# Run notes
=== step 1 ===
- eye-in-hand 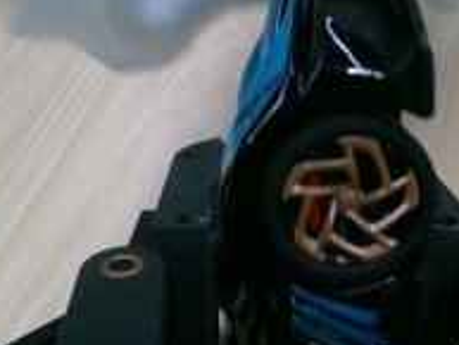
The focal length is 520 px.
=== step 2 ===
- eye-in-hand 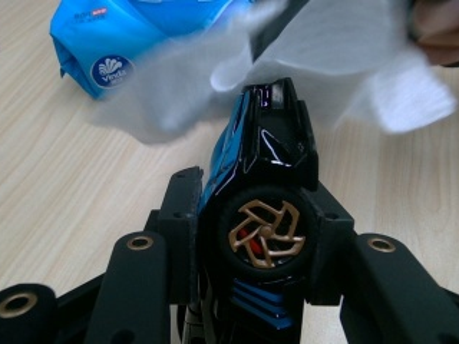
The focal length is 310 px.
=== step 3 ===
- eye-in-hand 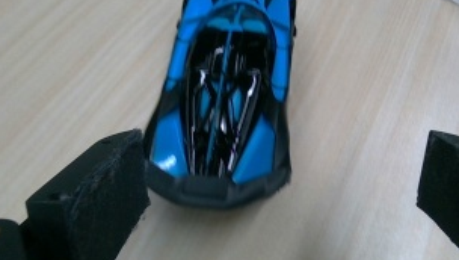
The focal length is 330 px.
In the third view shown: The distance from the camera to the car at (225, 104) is 151 mm.
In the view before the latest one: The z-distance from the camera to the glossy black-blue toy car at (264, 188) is 79 mm.
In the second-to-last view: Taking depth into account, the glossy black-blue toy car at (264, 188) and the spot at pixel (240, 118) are 23 mm apart.
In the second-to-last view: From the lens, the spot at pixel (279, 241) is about 80 mm away.
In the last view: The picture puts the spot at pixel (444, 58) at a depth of 187 mm.
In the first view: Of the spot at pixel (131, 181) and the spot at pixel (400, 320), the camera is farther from the spot at pixel (131, 181).
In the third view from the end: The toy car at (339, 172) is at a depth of 74 mm.
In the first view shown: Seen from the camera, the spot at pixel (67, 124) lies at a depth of 241 mm.
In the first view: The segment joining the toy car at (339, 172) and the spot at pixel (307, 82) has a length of 14 mm.
